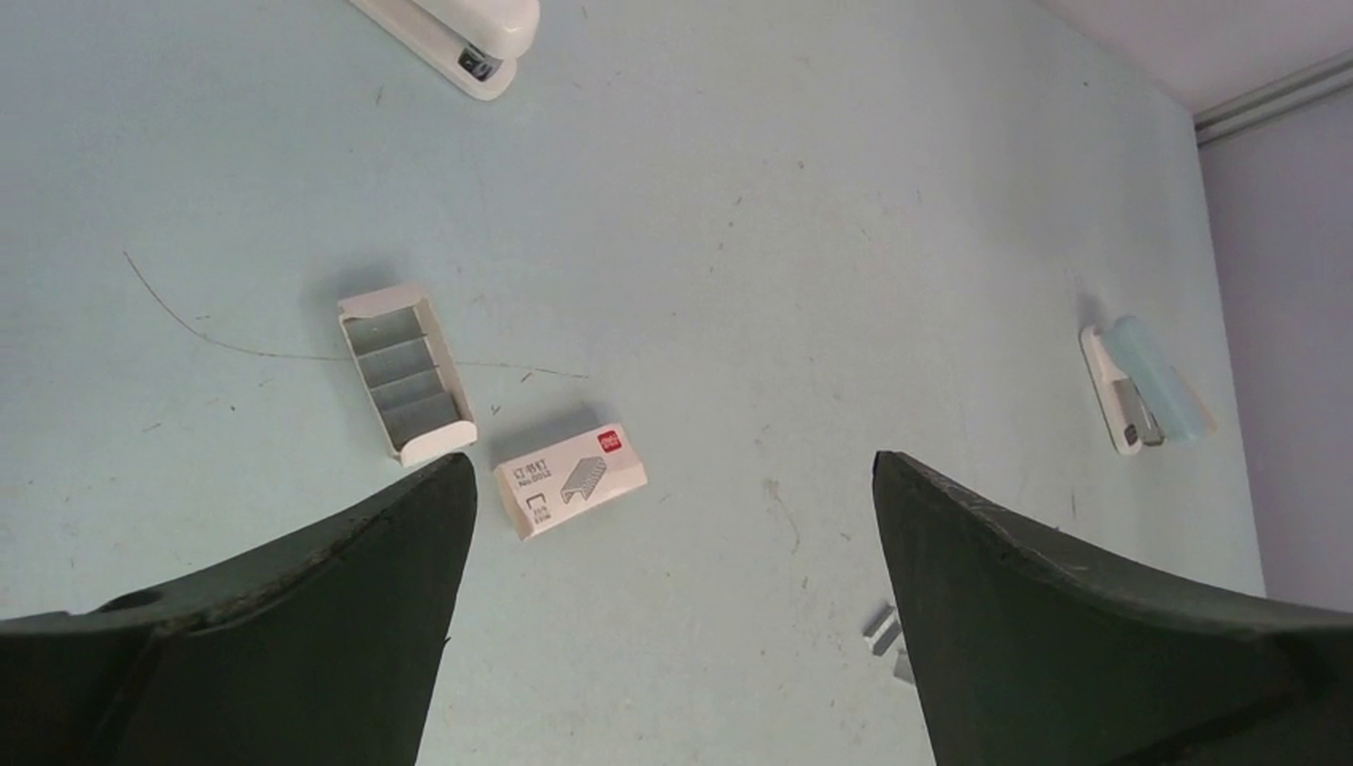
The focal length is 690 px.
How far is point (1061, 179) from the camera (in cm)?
56.2
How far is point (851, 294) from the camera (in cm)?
40.4
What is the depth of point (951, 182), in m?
0.477
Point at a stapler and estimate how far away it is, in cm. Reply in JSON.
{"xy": [466, 35], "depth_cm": 26.2}
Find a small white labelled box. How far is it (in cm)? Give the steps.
Location: (575, 474)
Edges: (505, 505), (633, 447)
Apparent span = sqrt((633 - 505)^2 + (505 - 447)^2) = 141 px
Real span: about 5.6 cm
Depth = focal length * real span / apparent span = 690 * 5.6 / 141 = 27.4 cm
